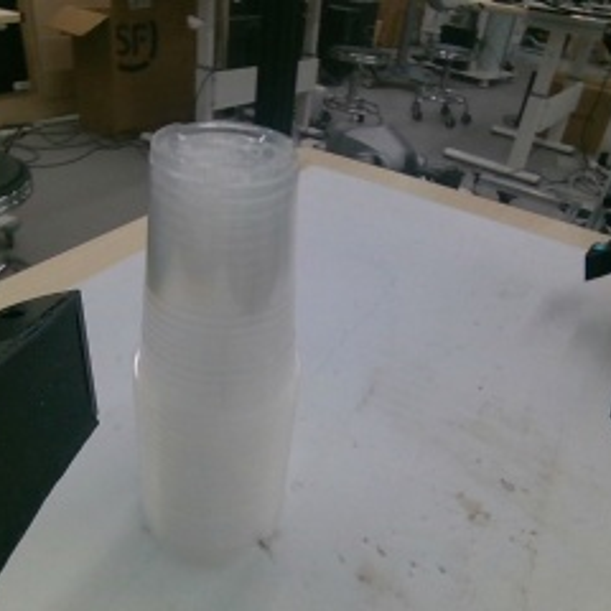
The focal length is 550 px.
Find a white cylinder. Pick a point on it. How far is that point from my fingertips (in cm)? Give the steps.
Where the fingertips would meet: at (350, 342), depth ≈ 11.4 cm
White cylinder: at (215, 362), depth ≈ 20.0 cm
Forward = object depth - fingertip depth = 20.0 - 11.4 = 8.6 cm
Right of the fingertips ≈ -4.2 cm
Down from the fingertips ≈ 1.3 cm
Distance = sqrt(forward^2 + right^2 + down^2) = sqrt(8.6^2 + (-4.2)^2 + 1.3^2) = 9.7 cm
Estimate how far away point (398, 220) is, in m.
0.615
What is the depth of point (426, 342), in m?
0.427
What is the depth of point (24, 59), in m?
2.466
